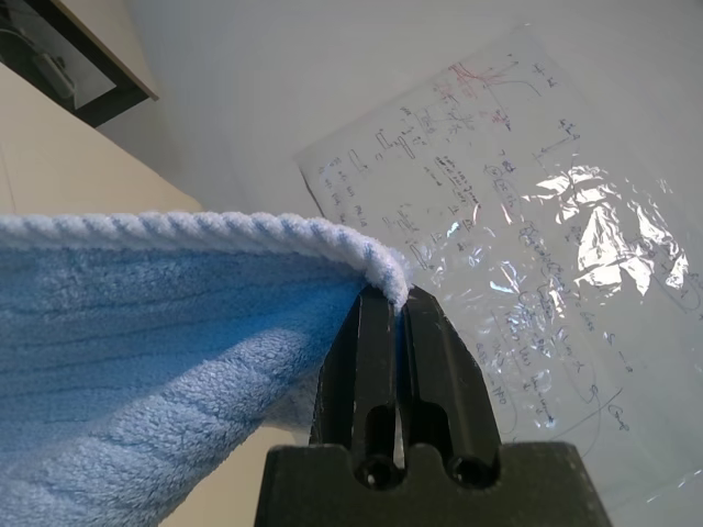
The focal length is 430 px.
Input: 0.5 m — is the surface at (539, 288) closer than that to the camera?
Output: No
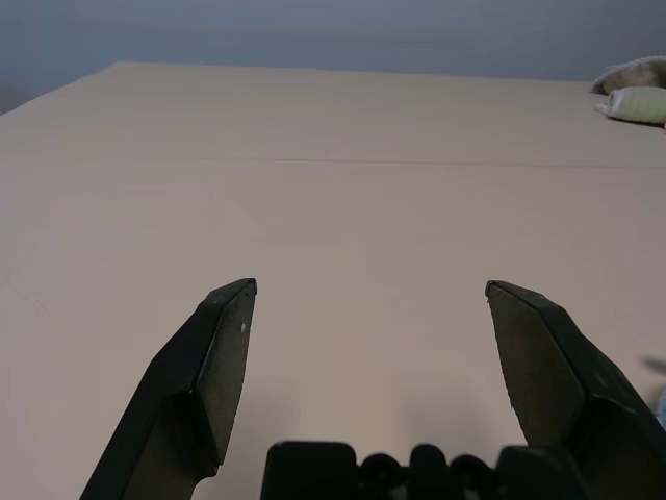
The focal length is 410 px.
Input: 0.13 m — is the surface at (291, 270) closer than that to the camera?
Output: No
